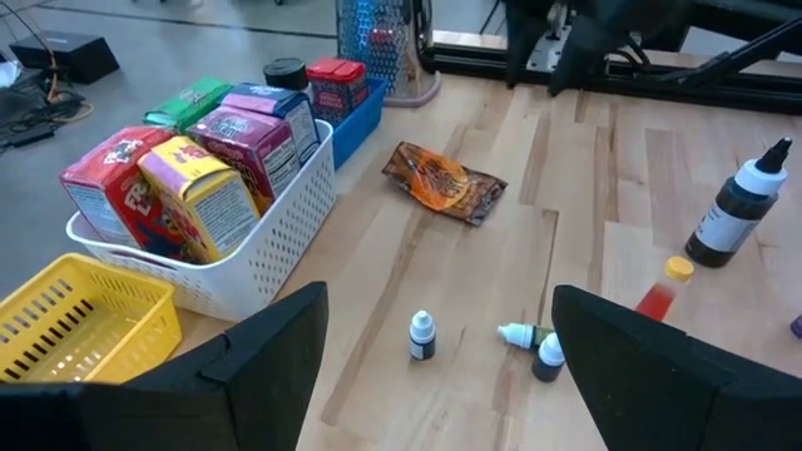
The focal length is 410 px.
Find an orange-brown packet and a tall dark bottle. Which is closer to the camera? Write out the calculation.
Orange-brown packet: at (460, 192), depth ≈ 42.8 cm
Tall dark bottle: at (747, 196), depth ≈ 29.9 cm
Compare the depths: 29.9 < 42.8
Answer: tall dark bottle
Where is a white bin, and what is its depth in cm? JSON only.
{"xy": [227, 288], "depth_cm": 29.8}
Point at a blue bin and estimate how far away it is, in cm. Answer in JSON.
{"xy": [352, 132], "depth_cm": 48.1}
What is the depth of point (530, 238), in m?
0.39
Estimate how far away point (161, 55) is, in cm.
295.8
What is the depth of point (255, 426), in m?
0.07
